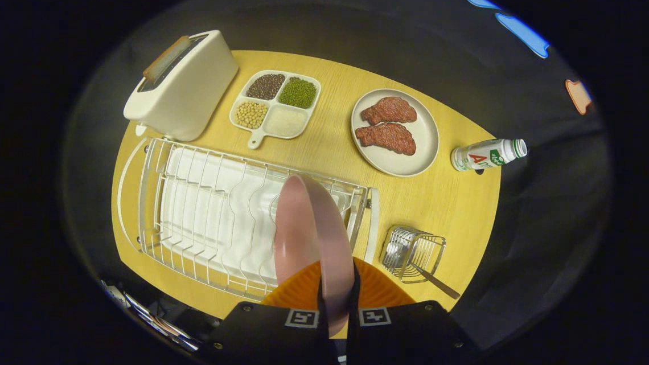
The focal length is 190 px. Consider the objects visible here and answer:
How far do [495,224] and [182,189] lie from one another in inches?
33.15

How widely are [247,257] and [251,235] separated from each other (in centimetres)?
5.4

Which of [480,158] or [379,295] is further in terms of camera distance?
[480,158]

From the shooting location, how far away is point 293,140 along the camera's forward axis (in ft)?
1.102

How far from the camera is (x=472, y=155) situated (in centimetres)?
30.5

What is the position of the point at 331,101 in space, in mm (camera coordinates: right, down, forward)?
(11, -190, 350)

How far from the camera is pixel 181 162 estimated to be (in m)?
0.296

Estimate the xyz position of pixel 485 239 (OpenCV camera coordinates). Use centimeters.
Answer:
(49.0, 19.9, 38.4)

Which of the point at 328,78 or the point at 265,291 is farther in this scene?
the point at 328,78

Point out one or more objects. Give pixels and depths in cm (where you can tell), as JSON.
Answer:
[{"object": "pink plate", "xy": [309, 230]}, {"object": "dish rack", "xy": [207, 213], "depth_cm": 30.1}, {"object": "spoon", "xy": [435, 281]}, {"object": "bottle", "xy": [489, 153], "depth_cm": 25.8}, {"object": "yellow bench", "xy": [435, 202], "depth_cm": 36.5}, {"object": "toaster", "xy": [181, 85]}]

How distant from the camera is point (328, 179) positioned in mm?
321

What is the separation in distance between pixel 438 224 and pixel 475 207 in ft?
0.500

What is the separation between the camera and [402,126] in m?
0.346

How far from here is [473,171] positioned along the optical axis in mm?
385

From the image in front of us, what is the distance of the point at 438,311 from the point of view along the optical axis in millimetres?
51

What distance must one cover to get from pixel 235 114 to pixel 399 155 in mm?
340

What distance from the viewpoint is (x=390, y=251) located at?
0.305 metres

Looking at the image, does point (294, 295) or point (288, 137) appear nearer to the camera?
point (294, 295)
